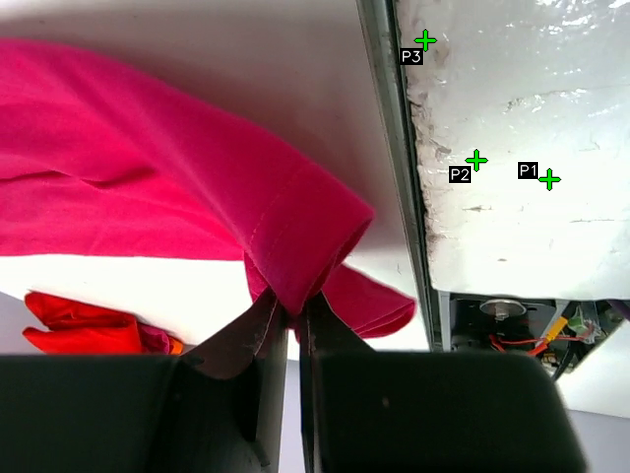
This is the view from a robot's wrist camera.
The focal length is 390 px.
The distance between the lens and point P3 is 120 mm.
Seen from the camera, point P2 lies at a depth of 160 mm.
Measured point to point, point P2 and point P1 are 33 mm apart.
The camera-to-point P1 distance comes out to 161 mm.
